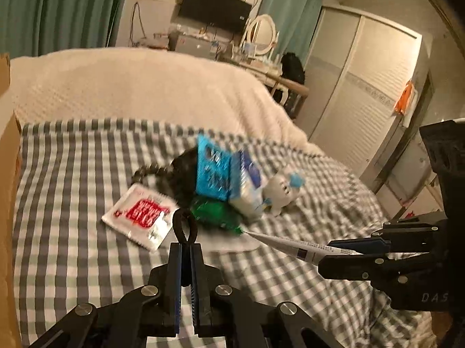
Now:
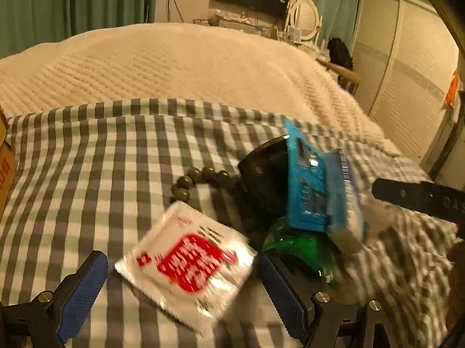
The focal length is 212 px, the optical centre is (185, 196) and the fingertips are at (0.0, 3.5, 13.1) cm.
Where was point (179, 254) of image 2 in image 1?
[137, 209]
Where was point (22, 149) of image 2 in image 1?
[24, 150]
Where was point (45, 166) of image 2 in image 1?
[44, 163]
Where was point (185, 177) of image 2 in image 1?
[139, 171]
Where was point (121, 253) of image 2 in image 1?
[104, 211]
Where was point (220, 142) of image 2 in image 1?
[163, 149]
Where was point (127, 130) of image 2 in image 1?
[102, 140]
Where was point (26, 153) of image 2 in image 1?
[28, 154]
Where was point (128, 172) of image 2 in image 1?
[104, 167]
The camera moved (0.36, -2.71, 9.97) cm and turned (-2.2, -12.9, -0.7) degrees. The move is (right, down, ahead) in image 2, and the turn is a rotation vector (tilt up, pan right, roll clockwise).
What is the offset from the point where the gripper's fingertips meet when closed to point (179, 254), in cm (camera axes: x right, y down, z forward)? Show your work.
Same point in image 1: (137, 209)
Lens distortion: small
With the camera's turn undone = (137, 209) rotated by (2.2, 12.9, 0.7) degrees = (185, 200)
Disparity in y = 200 - 254 = -54 px
Pixels from centre = 200 - 196 = 4 px
Depth = (focal length · move down - pixels from centre · move ahead) / disparity = (212 · (-2.71) - 4 · 9.97) / (-54) = (-574.52 - 39.88) / (-54) = -614.4 / (-54) = 11.4 cm
Right of the camera = (x - centre x) · depth / focal length = (179 - 185) · 11.4 / 212 = -0.3 cm
Down from the camera = (y - centre y) · depth / focal length = (254 - 196) · 11.4 / 212 = 3.1 cm
From the fingertips = (right, down, depth) - fingertips = (-0.3, 3.1, 11.4) - (0.0, 3.5, 13.1) = (-0.3, -0.4, -1.7) cm
Would closing now pinch that exact spot? yes
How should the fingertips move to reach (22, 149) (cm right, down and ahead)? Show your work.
Same point in image 1: (24, 150)
Lens distortion: too large to triangulate
Depth by eye ≈ 16.9 cm
Right of the camera ≈ -17.0 cm
Down from the camera ≈ -5.0 cm
From the fingertips = (right, down, depth) - fingertips = (-17.0, -5.0, 16.9) - (0.0, 3.5, 13.1) = (-17.0, -8.5, 3.8) cm
Would closing now pinch that exact spot? no
